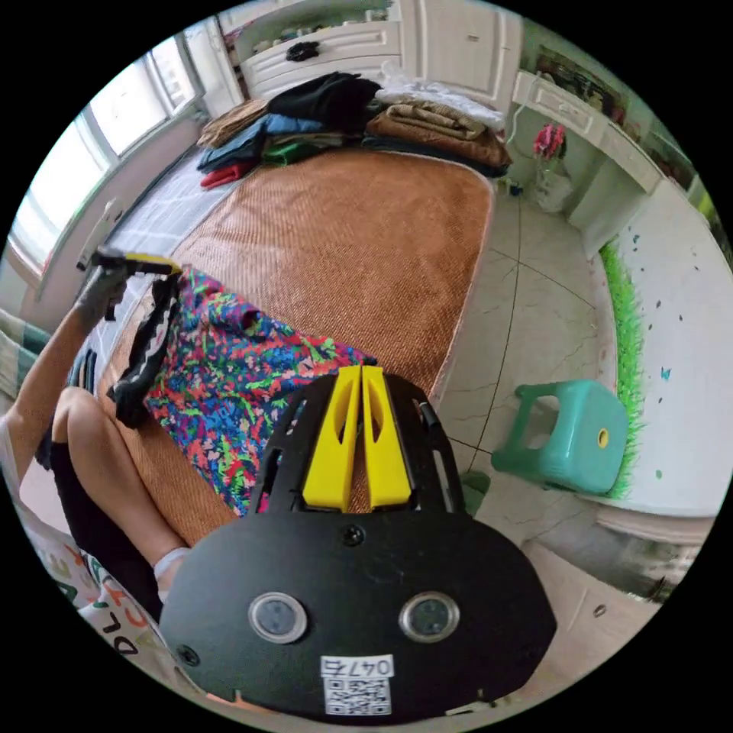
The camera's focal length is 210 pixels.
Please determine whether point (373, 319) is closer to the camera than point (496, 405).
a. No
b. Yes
b
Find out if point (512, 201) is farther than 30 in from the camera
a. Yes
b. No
a
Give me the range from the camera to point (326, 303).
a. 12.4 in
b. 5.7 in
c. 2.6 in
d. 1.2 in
a
